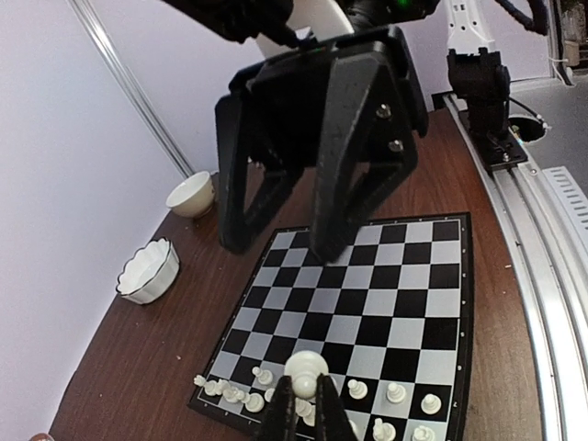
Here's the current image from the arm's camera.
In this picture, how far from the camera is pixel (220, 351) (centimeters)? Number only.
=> 33.5
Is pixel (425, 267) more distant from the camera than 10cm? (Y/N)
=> Y
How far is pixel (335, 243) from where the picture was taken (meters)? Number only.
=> 0.105
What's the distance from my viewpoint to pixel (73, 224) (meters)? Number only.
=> 0.539
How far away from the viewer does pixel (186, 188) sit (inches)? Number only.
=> 26.8
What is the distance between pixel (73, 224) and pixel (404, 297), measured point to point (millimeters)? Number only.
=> 648
